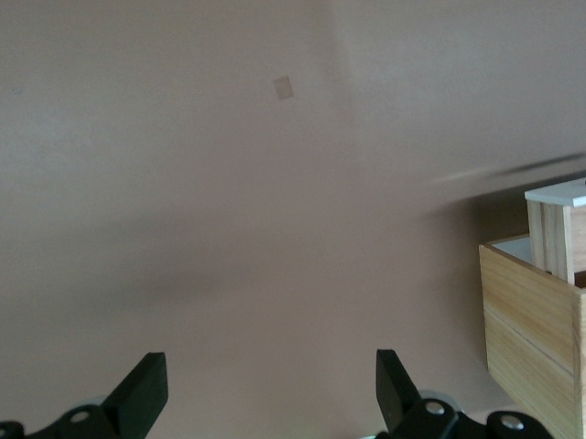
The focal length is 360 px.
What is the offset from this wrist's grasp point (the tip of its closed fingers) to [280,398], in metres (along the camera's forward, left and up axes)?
(0.472, 0.017, -0.253)

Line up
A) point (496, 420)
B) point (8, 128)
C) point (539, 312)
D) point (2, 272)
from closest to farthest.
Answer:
point (496, 420), point (539, 312), point (8, 128), point (2, 272)

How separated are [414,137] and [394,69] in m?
0.106

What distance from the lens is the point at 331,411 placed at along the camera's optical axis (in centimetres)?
64.9

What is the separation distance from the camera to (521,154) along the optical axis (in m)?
0.561

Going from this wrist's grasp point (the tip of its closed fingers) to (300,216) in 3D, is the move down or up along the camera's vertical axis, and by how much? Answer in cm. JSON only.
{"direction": "up", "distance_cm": 7.4}

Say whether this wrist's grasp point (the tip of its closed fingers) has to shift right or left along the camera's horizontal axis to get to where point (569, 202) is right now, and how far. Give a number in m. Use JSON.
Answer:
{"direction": "right", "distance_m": 0.315}

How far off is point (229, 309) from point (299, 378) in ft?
0.594

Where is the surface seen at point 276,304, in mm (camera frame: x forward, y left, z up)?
(594, 33, -135)

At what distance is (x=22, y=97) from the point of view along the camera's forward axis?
502 mm

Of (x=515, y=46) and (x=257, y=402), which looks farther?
(x=257, y=402)

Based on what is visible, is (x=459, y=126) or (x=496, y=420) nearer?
(x=496, y=420)

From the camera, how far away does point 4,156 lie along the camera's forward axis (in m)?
0.518

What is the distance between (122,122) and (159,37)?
131 millimetres

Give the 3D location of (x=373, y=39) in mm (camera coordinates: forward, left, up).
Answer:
(511, -112, 266)

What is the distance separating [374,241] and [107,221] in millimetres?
424

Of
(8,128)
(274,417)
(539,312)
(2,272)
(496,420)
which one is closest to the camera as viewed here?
(496,420)

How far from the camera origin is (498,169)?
56.4cm

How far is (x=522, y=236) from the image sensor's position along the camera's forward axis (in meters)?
0.585

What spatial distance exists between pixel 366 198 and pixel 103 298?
45.6 centimetres

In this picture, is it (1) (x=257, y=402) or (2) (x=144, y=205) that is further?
(1) (x=257, y=402)

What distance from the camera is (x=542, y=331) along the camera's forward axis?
47.4 cm

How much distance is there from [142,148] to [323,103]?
10.95 inches

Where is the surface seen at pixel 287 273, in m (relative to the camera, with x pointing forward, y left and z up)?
(0.584, 0.014, -0.083)

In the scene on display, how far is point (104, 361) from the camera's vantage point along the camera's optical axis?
1.969ft

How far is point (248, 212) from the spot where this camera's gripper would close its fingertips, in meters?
0.406

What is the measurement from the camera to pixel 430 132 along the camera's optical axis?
21.45 inches
